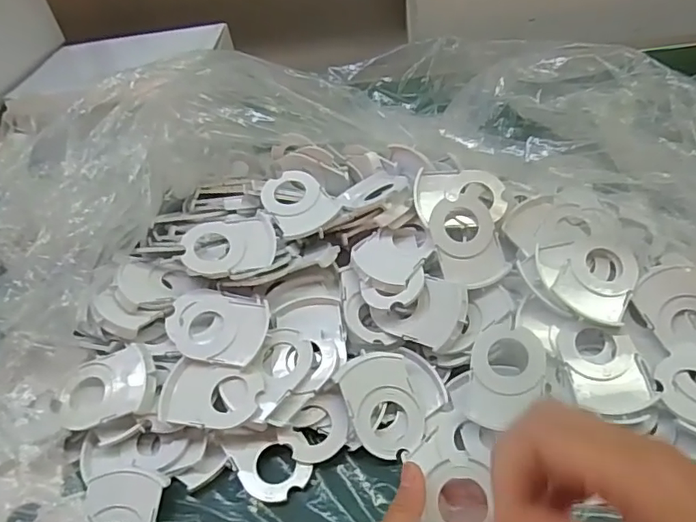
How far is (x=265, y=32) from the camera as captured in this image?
1.78 metres

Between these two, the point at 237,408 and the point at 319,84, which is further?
the point at 319,84

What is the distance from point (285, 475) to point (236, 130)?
0.31 metres

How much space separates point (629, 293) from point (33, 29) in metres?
0.80

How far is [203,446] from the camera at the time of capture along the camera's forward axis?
0.41m

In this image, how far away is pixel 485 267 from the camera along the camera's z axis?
445 mm

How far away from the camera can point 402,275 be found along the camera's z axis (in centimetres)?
43.9

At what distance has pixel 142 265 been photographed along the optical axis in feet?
1.63

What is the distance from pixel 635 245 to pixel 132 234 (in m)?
0.47

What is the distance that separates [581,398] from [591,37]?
3.153ft

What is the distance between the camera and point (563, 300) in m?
0.41

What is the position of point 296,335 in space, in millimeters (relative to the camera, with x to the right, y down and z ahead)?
(-42, 60, 439)

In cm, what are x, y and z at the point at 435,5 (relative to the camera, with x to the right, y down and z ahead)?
(17.9, -52.2, 110.4)

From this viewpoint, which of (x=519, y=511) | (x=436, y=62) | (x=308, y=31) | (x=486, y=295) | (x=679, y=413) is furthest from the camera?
(x=308, y=31)

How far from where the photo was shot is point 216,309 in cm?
45.2

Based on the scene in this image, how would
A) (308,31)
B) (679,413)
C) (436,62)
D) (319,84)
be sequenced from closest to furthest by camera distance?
(679,413) < (319,84) < (436,62) < (308,31)

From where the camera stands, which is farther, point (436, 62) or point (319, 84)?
point (436, 62)

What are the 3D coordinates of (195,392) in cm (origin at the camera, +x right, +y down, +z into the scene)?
(-11.8, 10.2, 42.3)

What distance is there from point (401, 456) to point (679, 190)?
0.919 ft

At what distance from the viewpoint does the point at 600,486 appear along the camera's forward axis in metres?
0.19

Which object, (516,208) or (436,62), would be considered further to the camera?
(436,62)

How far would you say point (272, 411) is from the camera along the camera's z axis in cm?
40.4

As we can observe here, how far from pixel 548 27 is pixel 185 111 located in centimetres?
89.3
